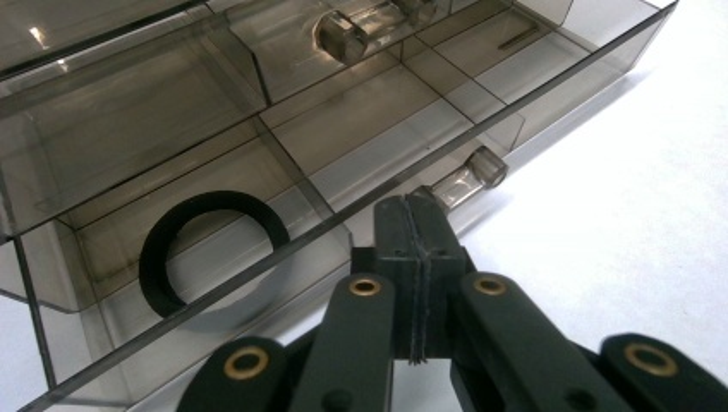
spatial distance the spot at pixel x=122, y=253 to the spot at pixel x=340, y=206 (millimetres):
75
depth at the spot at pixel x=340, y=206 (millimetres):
133
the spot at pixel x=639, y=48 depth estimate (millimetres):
152
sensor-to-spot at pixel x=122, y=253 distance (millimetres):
124
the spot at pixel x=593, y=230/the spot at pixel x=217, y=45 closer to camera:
spot at pixel x=217, y=45
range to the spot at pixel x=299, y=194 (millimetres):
136
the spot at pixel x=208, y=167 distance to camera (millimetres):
141
